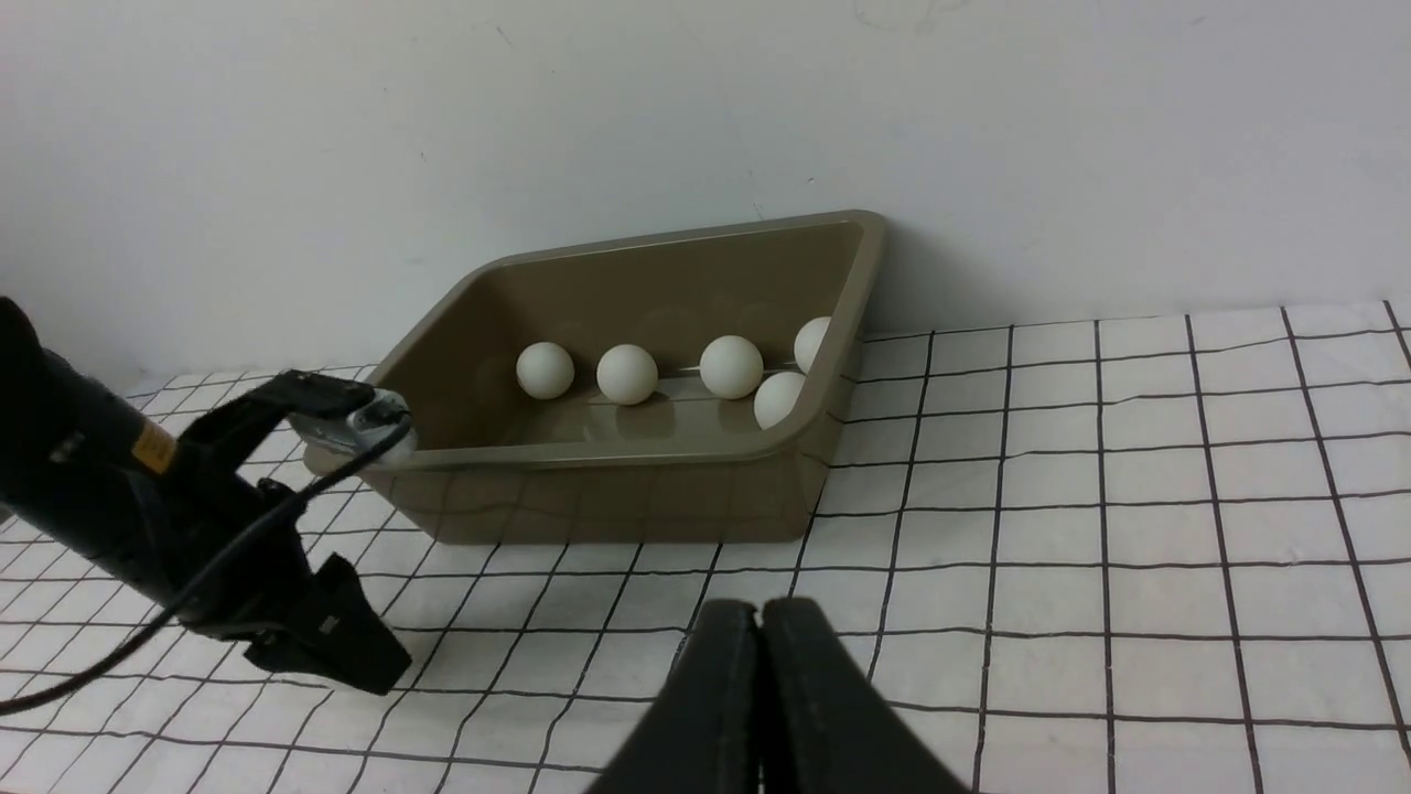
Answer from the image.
Operator: Tell me the width of the ball @ <732, 362> in the real world.
Robot: 1.5 inches
Operator: How far away does the ball @ <732, 362> sit from the point where this was shot?
Robot: 24.1 inches
